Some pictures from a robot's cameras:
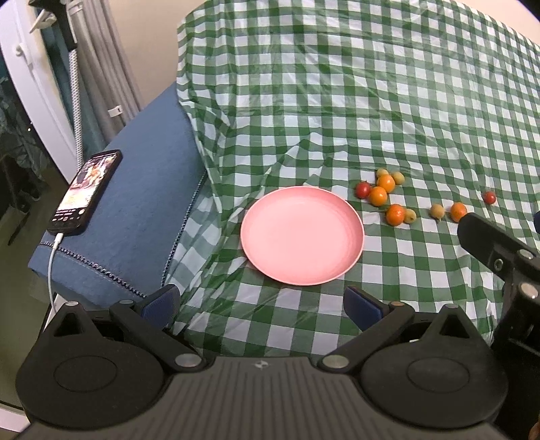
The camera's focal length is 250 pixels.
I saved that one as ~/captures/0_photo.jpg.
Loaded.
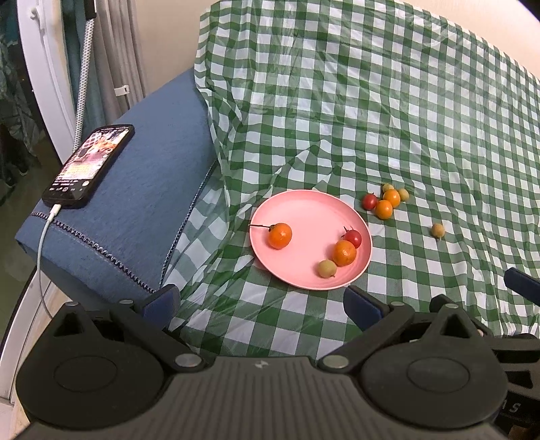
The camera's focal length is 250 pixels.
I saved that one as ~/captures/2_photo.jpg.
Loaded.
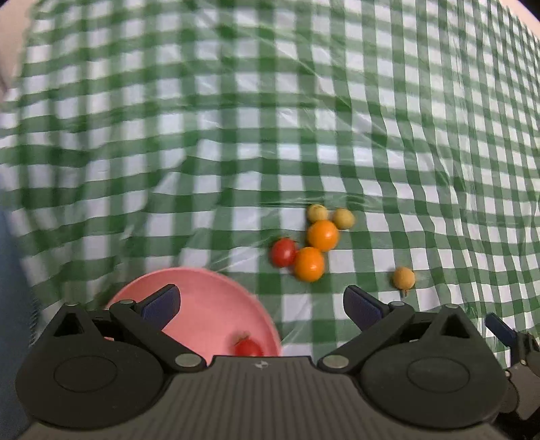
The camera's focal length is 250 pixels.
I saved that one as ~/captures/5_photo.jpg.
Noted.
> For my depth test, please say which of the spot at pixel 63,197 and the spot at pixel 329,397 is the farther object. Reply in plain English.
Of the pair the spot at pixel 63,197 and the spot at pixel 329,397, the one farther out is the spot at pixel 63,197.
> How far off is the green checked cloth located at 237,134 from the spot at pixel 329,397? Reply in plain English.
A straight line from the spot at pixel 329,397 to the green checked cloth located at 237,134 would be 0.377 m long.
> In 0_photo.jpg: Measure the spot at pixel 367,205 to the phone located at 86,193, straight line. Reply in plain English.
Going straight from the spot at pixel 367,205 to the phone located at 86,193 covers 0.477 m.
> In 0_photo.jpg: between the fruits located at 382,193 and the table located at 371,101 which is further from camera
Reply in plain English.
Between the table located at 371,101 and the fruits located at 382,193, the one that lies farther from the camera is the table.
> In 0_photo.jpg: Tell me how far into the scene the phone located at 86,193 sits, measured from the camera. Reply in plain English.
The phone located at 86,193 lies at roughly 0.282 m from the camera.
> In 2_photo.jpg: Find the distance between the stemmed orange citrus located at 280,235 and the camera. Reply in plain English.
In camera coordinates, the stemmed orange citrus located at 280,235 has a depth of 0.373 m.
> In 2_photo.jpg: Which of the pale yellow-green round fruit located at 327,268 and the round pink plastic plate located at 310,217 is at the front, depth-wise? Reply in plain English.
Between the pale yellow-green round fruit located at 327,268 and the round pink plastic plate located at 310,217, the one closer to the camera is the pale yellow-green round fruit.
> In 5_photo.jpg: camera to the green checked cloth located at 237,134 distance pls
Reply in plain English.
The camera depth at the green checked cloth located at 237,134 is 0.373 m.
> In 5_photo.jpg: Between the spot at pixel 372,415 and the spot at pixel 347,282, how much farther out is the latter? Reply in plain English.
The spot at pixel 347,282 is farther from the camera than the spot at pixel 372,415 by 0.246 m.
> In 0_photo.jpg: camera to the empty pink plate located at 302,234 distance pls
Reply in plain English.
The camera depth at the empty pink plate located at 302,234 is 0.414 m.
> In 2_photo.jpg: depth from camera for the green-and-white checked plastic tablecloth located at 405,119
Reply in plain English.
Measured from the camera, the green-and-white checked plastic tablecloth located at 405,119 is 0.546 m away.
